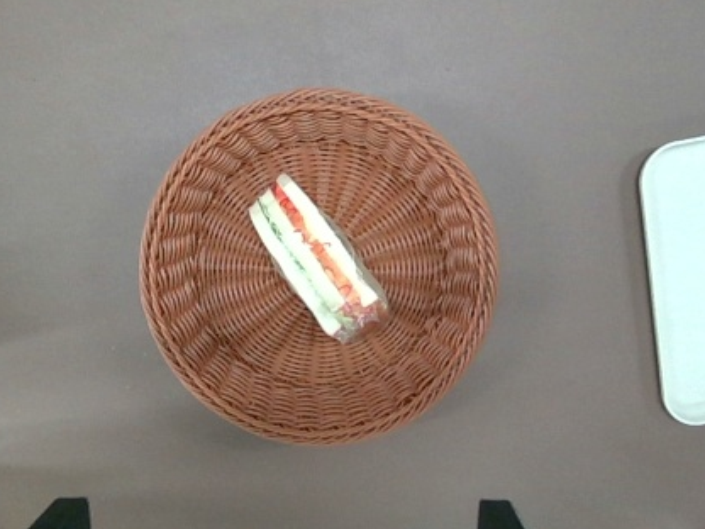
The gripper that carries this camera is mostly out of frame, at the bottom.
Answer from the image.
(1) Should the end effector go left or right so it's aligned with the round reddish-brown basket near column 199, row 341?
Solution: Left
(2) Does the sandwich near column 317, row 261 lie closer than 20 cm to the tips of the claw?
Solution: No
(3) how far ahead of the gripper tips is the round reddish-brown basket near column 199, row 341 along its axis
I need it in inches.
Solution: ~16.1 in
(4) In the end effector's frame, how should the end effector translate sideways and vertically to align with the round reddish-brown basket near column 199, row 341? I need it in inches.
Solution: 4.2 in left, 2.1 in down
